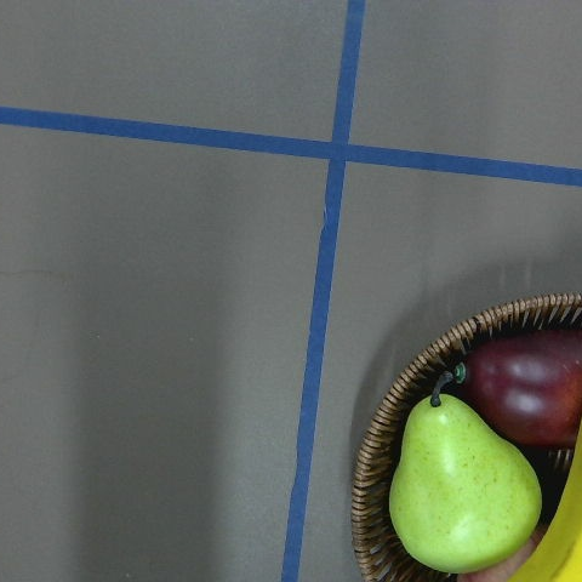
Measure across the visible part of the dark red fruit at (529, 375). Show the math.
Real size: about 5.9 cm
Opposite edges: (506, 436), (546, 331)
Size in pixels = sqrt((546 - 506)^2 + (436 - 331)^2) = 112 px
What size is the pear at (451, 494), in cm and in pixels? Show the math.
Real size: about 7.4 cm
Opposite edges: (405, 548), (502, 437)
Size in pixels = sqrt((502 - 405)^2 + (548 - 437)^2) = 147 px
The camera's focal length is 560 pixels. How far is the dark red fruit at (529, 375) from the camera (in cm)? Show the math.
Distance = focal length * real size / size in pixels = 560 * 5.9 / 112 = 29.5 cm
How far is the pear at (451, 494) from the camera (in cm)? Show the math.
Distance = focal length * real size / size in pixels = 560 * 7.4 / 147 = 28.2 cm
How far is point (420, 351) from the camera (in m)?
0.338
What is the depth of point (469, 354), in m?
0.298
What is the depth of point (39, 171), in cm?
33.2
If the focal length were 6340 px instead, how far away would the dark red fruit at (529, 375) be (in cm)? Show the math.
Distance = focal length * real size / size in pixels = 6340 * 5.9 / 112 = 334.0 cm
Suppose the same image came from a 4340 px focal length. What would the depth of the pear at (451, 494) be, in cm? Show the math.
Distance = focal length * real size / size in pixels = 4340 * 7.4 / 147 = 218.5 cm
